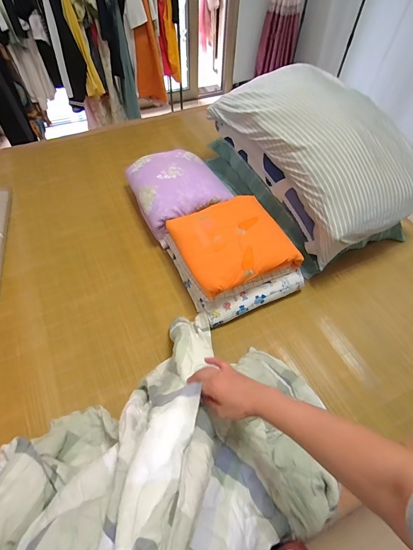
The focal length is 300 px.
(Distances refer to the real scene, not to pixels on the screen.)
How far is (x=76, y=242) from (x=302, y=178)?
2.597ft

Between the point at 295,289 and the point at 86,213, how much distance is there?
83.3 cm

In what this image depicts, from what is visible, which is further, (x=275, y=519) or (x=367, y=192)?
(x=367, y=192)

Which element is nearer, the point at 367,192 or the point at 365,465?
the point at 365,465

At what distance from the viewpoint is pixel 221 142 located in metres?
1.253

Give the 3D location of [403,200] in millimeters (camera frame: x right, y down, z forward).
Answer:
(594, -226, 910)

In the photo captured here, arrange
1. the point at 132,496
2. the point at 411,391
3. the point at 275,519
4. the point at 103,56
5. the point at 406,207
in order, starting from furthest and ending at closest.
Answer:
the point at 103,56, the point at 406,207, the point at 411,391, the point at 275,519, the point at 132,496

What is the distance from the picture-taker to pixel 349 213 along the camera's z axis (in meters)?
0.863

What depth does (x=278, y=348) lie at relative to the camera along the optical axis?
878 millimetres

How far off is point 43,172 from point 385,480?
1.479 m

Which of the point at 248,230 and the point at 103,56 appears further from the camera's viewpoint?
the point at 103,56

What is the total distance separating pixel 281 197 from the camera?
1.036 metres

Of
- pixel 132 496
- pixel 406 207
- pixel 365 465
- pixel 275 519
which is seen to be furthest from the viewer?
pixel 406 207

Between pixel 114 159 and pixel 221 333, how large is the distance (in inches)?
38.06

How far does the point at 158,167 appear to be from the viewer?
3.676 ft

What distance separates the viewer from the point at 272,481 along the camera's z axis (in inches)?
22.96

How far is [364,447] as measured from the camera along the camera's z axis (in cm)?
35.6

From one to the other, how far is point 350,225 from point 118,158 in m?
1.047

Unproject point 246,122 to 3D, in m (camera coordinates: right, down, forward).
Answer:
(0.134, -0.508, 1.005)

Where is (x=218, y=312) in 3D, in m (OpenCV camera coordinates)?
(0.036, 0.110, 0.886)

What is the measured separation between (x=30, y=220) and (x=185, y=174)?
1.987 ft

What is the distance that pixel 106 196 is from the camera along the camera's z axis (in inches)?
48.62

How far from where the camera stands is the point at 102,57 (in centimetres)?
163.3
